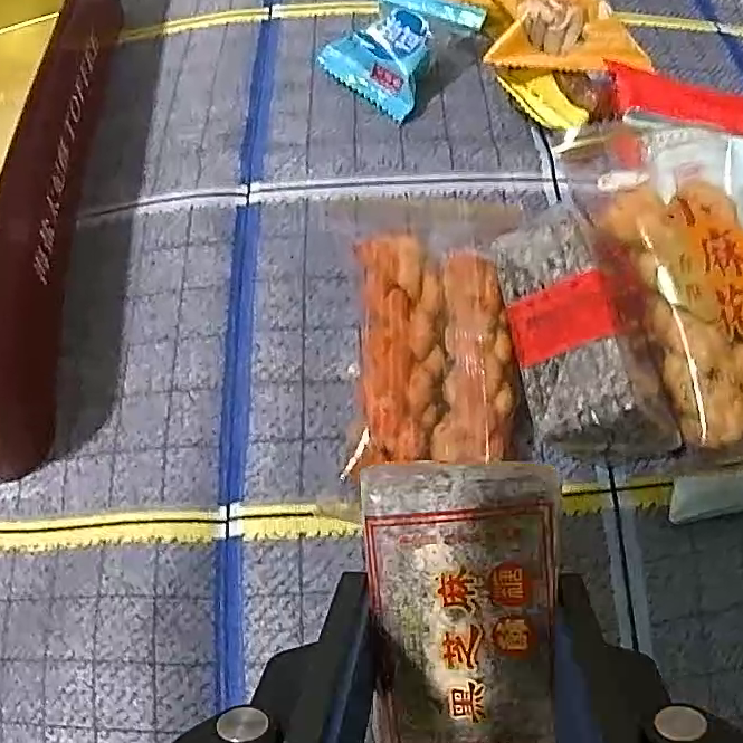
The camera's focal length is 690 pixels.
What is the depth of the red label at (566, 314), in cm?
16.9
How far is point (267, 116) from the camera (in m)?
0.226
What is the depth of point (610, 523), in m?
0.180
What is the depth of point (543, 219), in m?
0.176
